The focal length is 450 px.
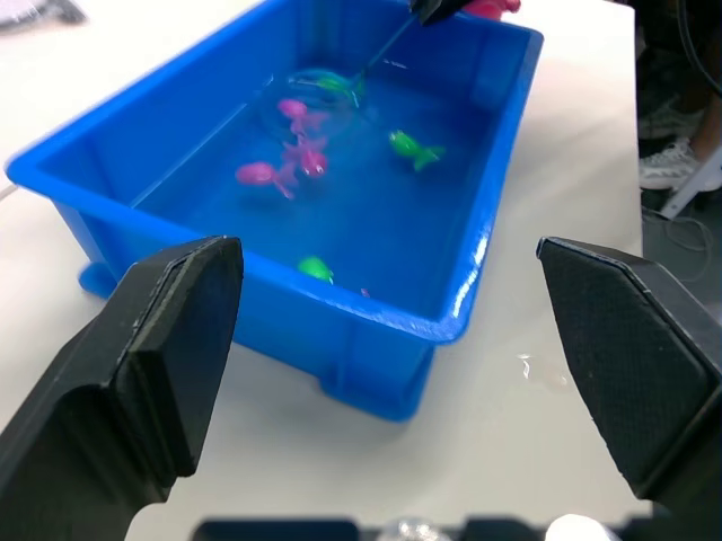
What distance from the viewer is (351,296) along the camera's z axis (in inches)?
6.23

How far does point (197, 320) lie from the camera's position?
2.73 inches

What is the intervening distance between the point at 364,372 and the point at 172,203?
15.0cm

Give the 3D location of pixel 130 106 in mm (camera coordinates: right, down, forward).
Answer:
(-110, -79, 213)

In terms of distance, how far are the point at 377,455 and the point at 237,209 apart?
0.159 meters

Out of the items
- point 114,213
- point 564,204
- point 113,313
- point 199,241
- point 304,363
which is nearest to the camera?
point 113,313

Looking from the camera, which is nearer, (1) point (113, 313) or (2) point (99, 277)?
(1) point (113, 313)

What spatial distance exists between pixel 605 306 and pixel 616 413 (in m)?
0.018

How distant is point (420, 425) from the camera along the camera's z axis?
20.8 centimetres

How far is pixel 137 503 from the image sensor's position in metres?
0.063

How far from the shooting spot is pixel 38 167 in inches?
7.15

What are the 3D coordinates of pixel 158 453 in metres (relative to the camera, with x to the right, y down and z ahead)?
(-0.029, 0.027, 0.063)

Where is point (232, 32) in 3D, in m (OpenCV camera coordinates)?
(-0.076, -0.145, 0.268)

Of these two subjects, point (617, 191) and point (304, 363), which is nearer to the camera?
point (304, 363)

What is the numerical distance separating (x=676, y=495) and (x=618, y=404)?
0.014 metres

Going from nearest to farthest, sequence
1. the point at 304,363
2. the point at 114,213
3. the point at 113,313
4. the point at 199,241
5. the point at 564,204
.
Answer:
the point at 113,313, the point at 199,241, the point at 114,213, the point at 304,363, the point at 564,204

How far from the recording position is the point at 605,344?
0.074 m

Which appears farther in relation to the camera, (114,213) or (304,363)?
(304,363)

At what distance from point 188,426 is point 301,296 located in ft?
0.308

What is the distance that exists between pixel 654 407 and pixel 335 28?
37.1cm

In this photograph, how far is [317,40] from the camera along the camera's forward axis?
35.5 cm

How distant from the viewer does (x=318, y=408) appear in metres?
0.208

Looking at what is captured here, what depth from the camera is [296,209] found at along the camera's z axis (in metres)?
0.268
